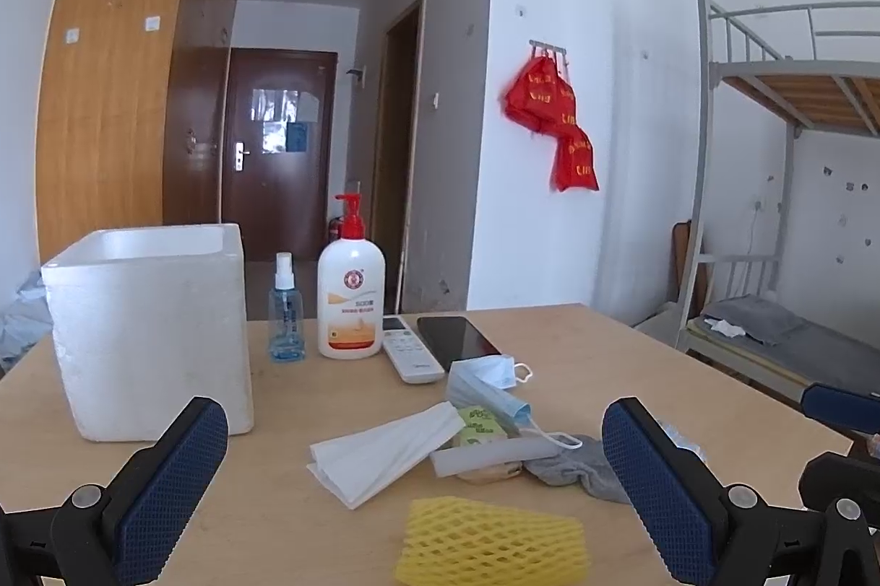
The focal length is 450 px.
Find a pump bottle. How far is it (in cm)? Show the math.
Pixel: (350, 299)
Endpoints: (351, 194), (351, 359)
Size in the image = 359 - 194 = 165 px
Actual size ~ 19.7 cm
Distance from the camera = focal length * actual size / size in the image = 450 * 19.7 / 165 = 53.7 cm
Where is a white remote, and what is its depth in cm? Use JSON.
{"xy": [412, 350], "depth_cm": 52.8}
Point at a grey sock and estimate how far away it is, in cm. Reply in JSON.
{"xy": [585, 467], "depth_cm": 31.6}
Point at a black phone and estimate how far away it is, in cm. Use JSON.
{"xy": [459, 339], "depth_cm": 59.1}
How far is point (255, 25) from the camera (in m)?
3.545
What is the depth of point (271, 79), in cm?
373.4
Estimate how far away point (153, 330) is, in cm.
30.2
